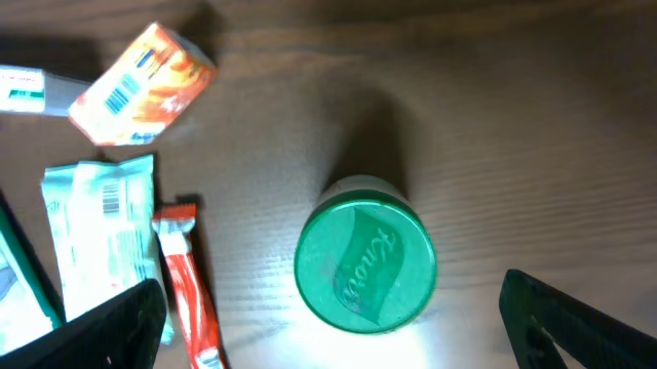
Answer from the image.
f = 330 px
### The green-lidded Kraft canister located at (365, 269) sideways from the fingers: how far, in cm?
Right by 1.8 centimetres.

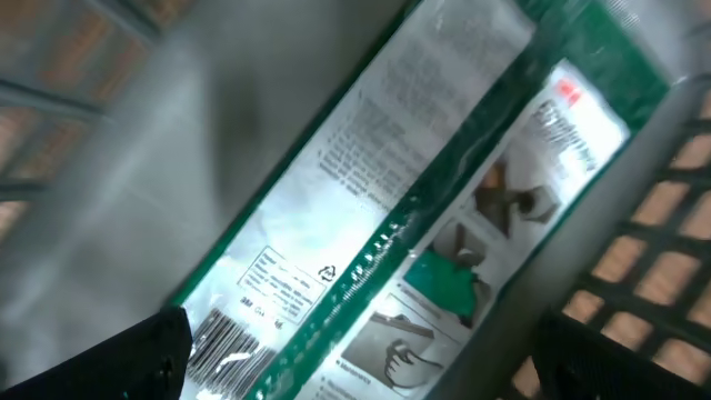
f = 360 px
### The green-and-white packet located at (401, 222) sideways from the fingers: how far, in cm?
Right by 2.2 centimetres.

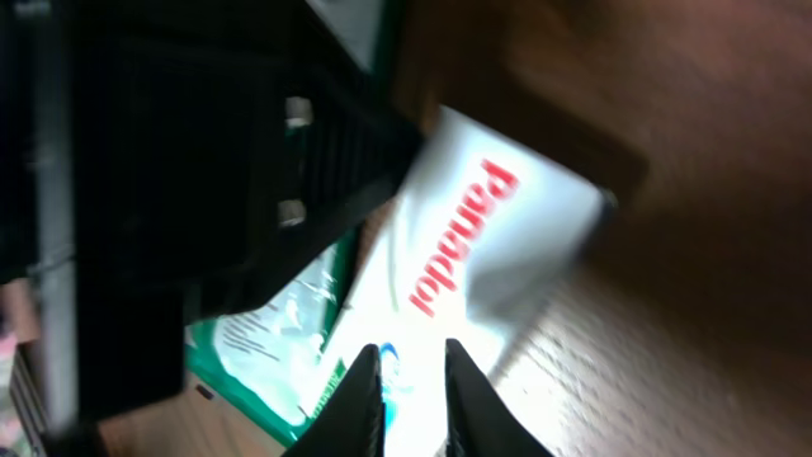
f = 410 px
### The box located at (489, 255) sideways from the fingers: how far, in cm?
Right by 2.7 centimetres.

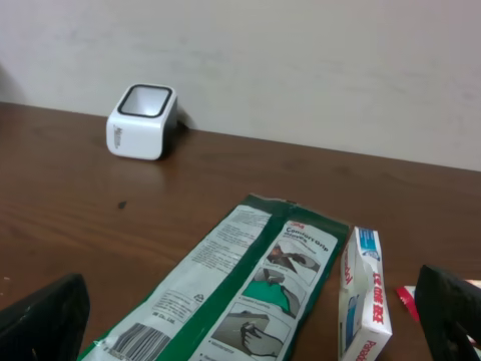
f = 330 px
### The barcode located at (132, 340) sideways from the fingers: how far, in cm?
Left by 8.5 centimetres.

